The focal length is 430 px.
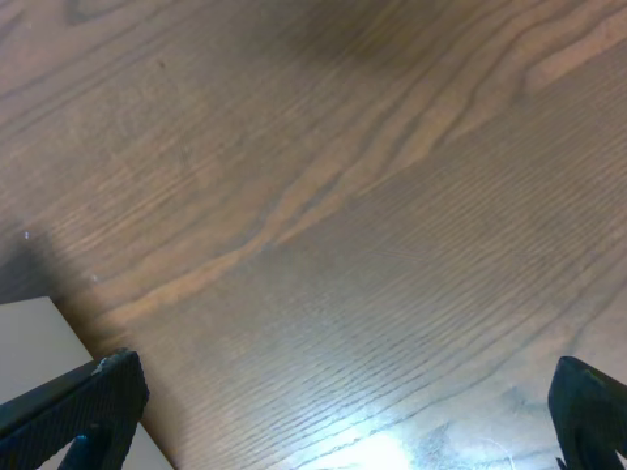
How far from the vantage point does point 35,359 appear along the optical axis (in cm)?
31.5

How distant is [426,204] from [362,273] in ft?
0.235

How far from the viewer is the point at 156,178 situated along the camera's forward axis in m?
0.354

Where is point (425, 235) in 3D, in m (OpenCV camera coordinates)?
(0.085, 0.000, 0.316)

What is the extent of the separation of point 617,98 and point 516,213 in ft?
0.362

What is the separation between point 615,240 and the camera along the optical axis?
0.958ft

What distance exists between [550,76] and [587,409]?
0.296 metres

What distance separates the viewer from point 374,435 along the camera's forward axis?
0.322 meters

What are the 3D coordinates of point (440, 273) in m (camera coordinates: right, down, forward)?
(0.096, 0.029, 0.314)

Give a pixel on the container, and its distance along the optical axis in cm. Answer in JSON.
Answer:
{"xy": [5, 342], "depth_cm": 30.6}

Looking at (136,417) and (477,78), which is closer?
(136,417)

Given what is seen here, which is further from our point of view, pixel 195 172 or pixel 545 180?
pixel 195 172

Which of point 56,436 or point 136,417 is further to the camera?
point 136,417

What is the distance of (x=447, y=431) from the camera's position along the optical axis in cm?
31.3

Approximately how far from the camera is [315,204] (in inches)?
13.02

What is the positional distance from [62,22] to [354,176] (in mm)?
282

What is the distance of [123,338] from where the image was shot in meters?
0.359

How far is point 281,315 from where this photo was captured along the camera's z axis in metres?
0.335
